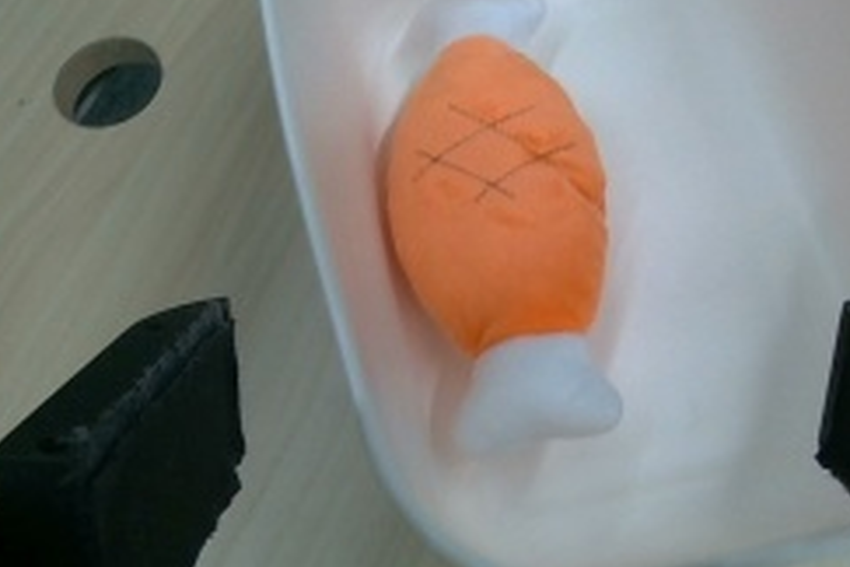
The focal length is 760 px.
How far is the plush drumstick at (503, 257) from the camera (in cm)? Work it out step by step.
Actual size: about 13.6 cm
Edge pixels: (476, 36), (526, 438)
Apparent size = sqrt((526 - 476)^2 + (438 - 36)^2) = 405 px
Distance = focal length * actual size / apparent size = 760 * 13.6 / 405 = 25.5 cm
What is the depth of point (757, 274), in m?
0.284
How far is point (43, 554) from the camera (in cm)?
6.5
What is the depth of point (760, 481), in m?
0.258
